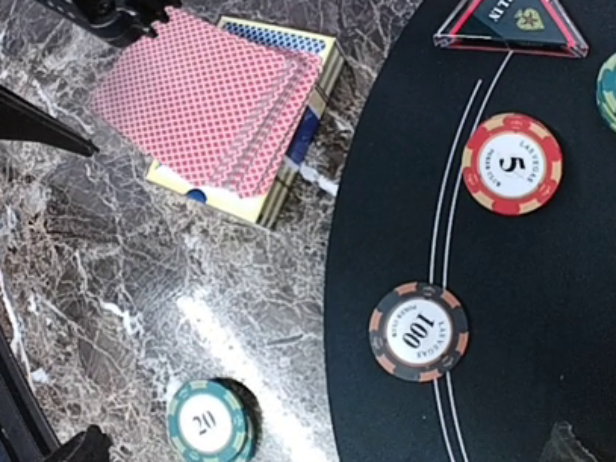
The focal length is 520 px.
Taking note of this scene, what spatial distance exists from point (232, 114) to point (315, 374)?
115 millimetres

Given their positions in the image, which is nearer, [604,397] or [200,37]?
[604,397]

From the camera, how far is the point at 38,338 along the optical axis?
0.882 ft

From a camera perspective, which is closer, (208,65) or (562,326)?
(562,326)

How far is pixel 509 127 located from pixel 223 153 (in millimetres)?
116

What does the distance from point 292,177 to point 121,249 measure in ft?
0.33

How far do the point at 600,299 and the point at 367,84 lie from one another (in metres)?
0.14

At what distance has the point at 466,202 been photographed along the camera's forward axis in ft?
0.68

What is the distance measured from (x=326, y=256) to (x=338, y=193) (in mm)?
28

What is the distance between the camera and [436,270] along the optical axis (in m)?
0.20

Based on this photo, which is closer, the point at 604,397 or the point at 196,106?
the point at 604,397

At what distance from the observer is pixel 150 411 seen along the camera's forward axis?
0.24 meters

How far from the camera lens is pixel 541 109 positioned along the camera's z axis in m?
0.20

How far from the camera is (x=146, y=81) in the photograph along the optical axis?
23.0 centimetres

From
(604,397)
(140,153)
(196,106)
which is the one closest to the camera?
(604,397)

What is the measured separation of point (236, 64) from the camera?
215mm

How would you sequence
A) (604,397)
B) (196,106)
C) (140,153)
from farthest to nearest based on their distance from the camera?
(140,153) > (196,106) > (604,397)

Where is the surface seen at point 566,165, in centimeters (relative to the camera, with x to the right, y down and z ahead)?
(10.7, -2.6, 19.5)

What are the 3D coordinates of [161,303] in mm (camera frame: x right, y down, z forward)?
(-72, 36, 246)

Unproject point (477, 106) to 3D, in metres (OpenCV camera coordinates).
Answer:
(0.073, -0.053, 0.212)

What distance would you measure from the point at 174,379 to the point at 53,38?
246mm

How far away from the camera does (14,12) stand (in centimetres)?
34.2

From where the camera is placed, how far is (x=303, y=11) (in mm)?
252
